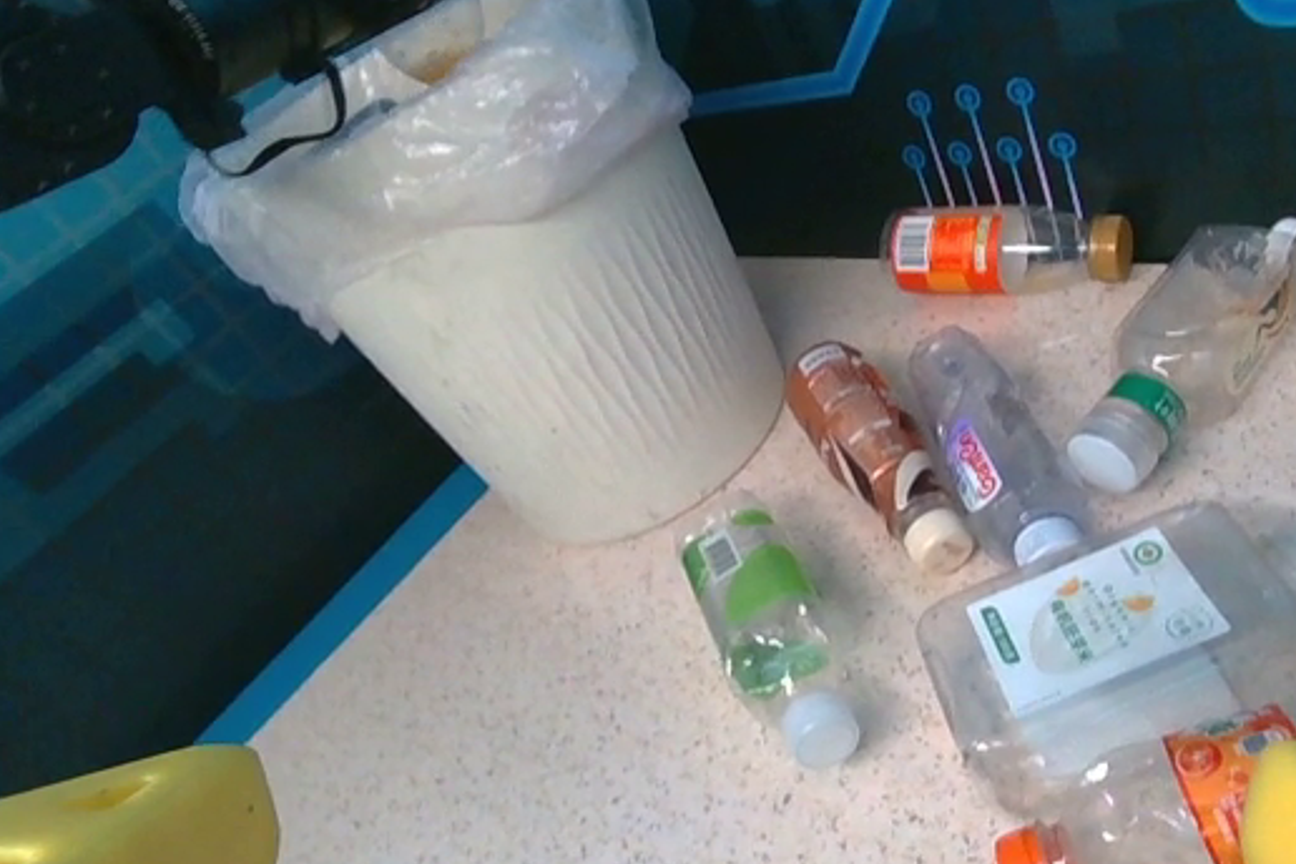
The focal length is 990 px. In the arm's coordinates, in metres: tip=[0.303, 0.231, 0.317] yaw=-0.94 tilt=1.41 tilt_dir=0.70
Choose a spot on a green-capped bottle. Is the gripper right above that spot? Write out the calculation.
Green-capped bottle: at (1151, 383)
Going straight down, the gripper lands: below the image
Gap right in the image ≈ 0.107 m
Gap up in the image ≈ 0.347 m
Image right, in the arm's axes = (cos(yaw), sin(yaw)) = (cos(-0.94), sin(-0.94)) = (0.590, -0.808)
Image up, in the arm's axes = (-sin(yaw), cos(yaw)) = (0.808, 0.590)
Move = gap right × image right + gap up × image up = 0.107 × (0.590, -0.808) + 0.347 × (0.808, 0.590) = (0.344, 0.118) m
Target = tip + move = (0.303, 0.231) + (0.344, 0.118) = (0.647, 0.349) m
Length of the move = √(0.344² + 0.118²) = 0.364 m
Lined up (within 0.02 m)? 0.364 ≥ 0.02, so no
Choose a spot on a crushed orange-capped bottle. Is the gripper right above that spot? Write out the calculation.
Crushed orange-capped bottle: at (1113, 835)
Going straight down, the gripper lands: below the image
Gap right in the image ≈ 0.022 m
Gap up in the image ≈ 0.132 m
Image right, in the arm's axes = (cos(yaw), sin(yaw)) = (cos(-0.94), sin(-0.94)) = (0.590, -0.808)
Image up, in the arm's axes = (-sin(yaw), cos(yaw)) = (0.808, 0.590)
Move = gap right × image right + gap up × image up = 0.022 × (0.590, -0.808) + 0.132 × (0.808, 0.590) = (0.120, 0.060) m
Target = tip + move = (0.303, 0.231) + (0.120, 0.060) = (0.423, 0.291) m
Length of the move = √(0.120² + 0.060²) = 0.134 m
Lined up (within 0.02 m)? 0.134 ≥ 0.02, so no
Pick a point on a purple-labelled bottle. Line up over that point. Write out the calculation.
Purple-labelled bottle: at (988, 475)
Going straight down, the gripper lands: below the image
Gap right in the image ≈ 0.019 m
Gap up in the image ≈ 0.314 m
Image right, in the arm's axes = (cos(yaw), sin(yaw)) = (cos(-0.94), sin(-0.94)) = (0.590, -0.808)
Image up, in the arm's axes = (-sin(yaw), cos(yaw)) = (0.808, 0.590)
Move = gap right × image right + gap up × image up = 0.019 × (0.590, -0.808) + 0.314 × (0.808, 0.590) = (0.265, 0.170) m
Target = tip + move = (0.303, 0.231) + (0.265, 0.170) = (0.568, 0.401) m
Length of the move = √(0.265² + 0.170²) = 0.315 m
Lined up already (within 0.02 m)? 0.315 ≥ 0.02, so no
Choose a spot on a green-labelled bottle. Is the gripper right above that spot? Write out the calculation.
Green-labelled bottle: at (757, 621)
Going straight down, the gripper lands: below the image
Gap right in the image ≈ -0.101 m
Gap up in the image ≈ 0.265 m
Image right, in the arm's axes = (cos(yaw), sin(yaw)) = (cos(-0.94), sin(-0.94)) = (0.590, -0.808)
Image up, in the arm's axes = (-sin(yaw), cos(yaw)) = (0.808, 0.590)
Move = gap right × image right + gap up × image up = -0.101 × (0.590, -0.808) + 0.265 × (0.808, 0.590) = (0.155, 0.238) m
Target = tip + move = (0.303, 0.231) + (0.155, 0.238) = (0.458, 0.469) m
Length of the move = √(0.155² + 0.238²) = 0.284 m
Lined up (within 0.02 m)? 0.284 ≥ 0.02, so no
